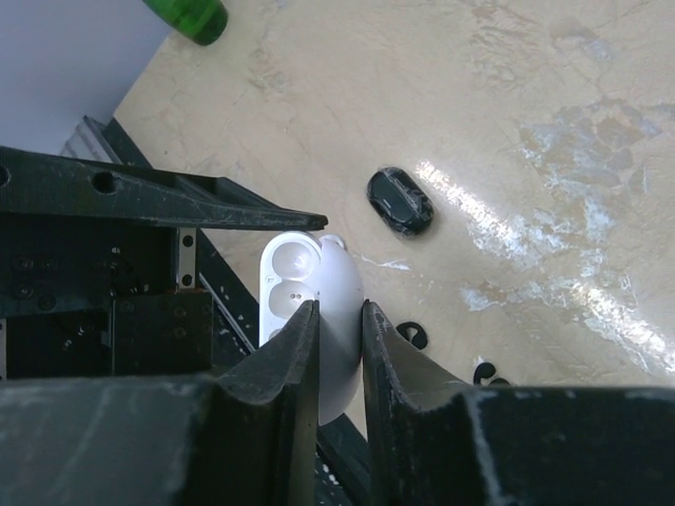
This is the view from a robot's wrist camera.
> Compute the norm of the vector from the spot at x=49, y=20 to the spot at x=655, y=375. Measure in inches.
approx 28.0 inches
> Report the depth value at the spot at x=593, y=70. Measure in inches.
Roughly 12.2 inches from the viewpoint.
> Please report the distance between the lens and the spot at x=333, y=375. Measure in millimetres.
136 millimetres.
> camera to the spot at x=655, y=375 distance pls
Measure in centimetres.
It's about 25.6 centimetres away.
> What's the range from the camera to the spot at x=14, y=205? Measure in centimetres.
The spot at x=14, y=205 sits about 13.3 centimetres away.
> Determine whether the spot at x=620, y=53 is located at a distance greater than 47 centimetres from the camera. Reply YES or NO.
NO.
